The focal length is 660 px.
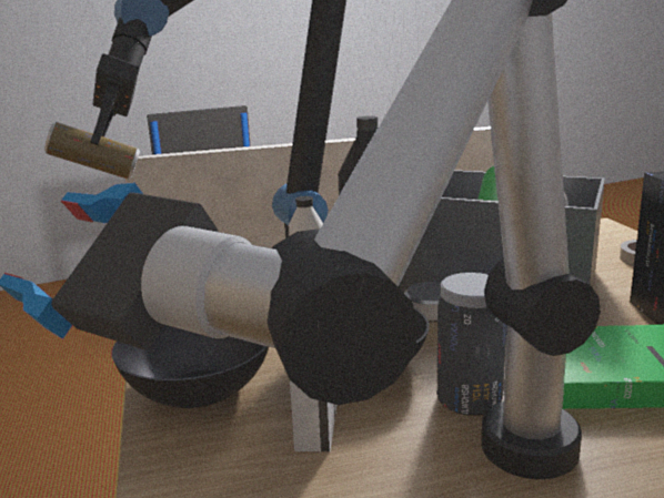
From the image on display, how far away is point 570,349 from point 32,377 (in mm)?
2241

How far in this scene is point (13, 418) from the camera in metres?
2.15

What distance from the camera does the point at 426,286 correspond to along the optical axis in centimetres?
105.0

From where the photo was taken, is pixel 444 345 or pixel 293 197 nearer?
pixel 444 345

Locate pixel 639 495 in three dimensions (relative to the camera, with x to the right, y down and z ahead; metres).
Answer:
(0.294, 0.236, 0.633)

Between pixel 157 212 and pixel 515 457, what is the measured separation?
430 mm

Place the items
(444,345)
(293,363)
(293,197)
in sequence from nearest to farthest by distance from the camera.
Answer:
(293,363) → (444,345) → (293,197)

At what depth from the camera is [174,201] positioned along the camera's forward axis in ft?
1.50

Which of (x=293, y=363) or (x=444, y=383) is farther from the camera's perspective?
(x=444, y=383)

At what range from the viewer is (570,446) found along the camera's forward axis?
0.66 metres

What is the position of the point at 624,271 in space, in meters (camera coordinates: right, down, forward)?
(0.518, 0.039, 1.170)

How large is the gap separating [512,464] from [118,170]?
2.382ft

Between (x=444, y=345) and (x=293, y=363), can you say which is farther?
(x=444, y=345)

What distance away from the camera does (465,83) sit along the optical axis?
44.1 centimetres

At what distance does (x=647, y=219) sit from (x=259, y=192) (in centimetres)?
87.1

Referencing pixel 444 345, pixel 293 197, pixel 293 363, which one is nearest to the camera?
pixel 293 363

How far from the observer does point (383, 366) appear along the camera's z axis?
0.36m

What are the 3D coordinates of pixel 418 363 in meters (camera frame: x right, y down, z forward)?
(0.116, 0.154, 0.891)

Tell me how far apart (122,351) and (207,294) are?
493 millimetres

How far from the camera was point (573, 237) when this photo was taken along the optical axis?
97.3cm

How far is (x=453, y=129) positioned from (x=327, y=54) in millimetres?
756

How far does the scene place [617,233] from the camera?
1.37 metres

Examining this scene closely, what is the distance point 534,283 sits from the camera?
60.9 centimetres
